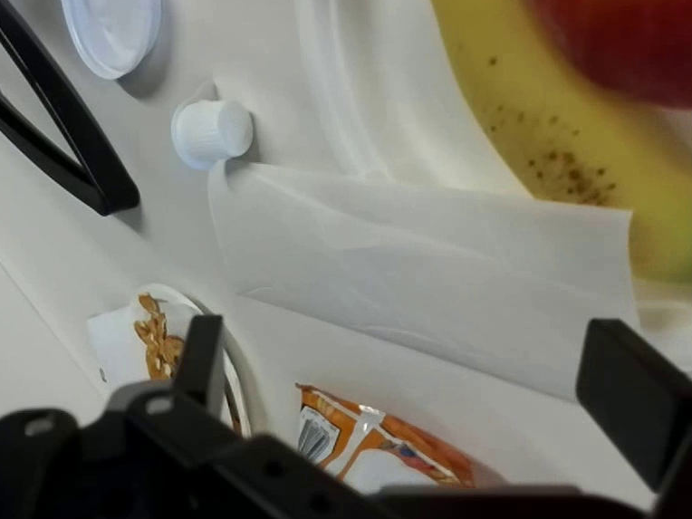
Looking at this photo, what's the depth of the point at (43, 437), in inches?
3.8 in.
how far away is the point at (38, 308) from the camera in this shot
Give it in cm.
66.4 cm.
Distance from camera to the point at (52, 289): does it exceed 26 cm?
Yes.
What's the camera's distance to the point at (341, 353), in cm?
32.7 cm.
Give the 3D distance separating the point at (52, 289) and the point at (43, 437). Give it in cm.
56.8 cm.
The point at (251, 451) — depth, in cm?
9.2 cm.
